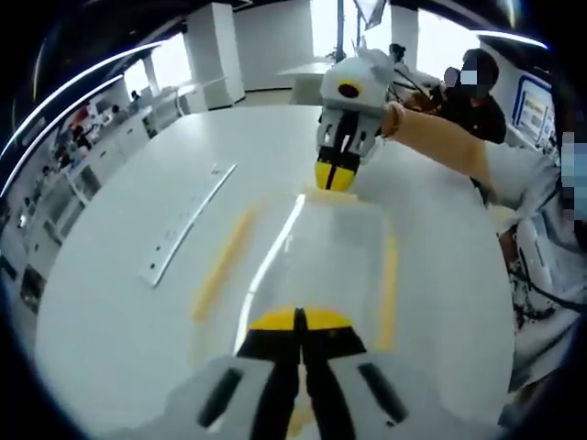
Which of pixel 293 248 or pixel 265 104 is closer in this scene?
pixel 293 248

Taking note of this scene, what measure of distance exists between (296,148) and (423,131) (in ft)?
0.899

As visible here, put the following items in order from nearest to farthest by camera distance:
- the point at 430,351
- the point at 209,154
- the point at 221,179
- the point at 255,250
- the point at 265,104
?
1. the point at 430,351
2. the point at 255,250
3. the point at 221,179
4. the point at 209,154
5. the point at 265,104

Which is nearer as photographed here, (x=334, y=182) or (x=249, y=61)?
(x=334, y=182)

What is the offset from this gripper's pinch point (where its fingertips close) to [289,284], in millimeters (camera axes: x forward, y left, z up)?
(94, 7, -25)

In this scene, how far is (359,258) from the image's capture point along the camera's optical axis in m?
0.234

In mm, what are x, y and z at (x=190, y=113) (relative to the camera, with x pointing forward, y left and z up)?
(2152, 1535, 1527)

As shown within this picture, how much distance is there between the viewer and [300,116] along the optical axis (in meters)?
0.564

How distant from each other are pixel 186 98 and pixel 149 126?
0.674 meters

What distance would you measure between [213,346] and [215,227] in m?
0.174

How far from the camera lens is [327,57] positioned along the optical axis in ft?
10.003

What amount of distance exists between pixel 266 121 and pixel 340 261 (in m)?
0.512

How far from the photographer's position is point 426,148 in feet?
0.819

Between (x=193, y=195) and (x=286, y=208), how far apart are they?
19.1 centimetres

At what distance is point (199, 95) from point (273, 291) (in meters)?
3.209

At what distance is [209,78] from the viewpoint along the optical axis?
10.103ft

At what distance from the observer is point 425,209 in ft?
0.916

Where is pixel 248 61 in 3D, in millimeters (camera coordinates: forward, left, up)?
(3446, 1210, 3866)

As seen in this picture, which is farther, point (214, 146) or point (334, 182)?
point (214, 146)

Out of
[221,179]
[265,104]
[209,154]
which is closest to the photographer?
[221,179]

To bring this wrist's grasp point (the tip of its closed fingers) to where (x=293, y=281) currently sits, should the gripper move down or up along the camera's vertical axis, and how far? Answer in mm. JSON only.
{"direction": "down", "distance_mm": 23}

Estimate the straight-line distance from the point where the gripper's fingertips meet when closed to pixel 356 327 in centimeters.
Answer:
10.7

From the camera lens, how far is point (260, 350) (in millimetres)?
62

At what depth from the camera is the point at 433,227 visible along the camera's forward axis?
25.4 centimetres

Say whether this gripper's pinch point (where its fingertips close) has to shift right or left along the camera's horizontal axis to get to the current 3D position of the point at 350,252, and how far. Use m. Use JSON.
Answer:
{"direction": "right", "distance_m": 0.071}

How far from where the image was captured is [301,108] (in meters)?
0.627

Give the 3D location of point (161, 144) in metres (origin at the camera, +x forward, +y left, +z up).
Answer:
(0.568, 0.522, 0.290)
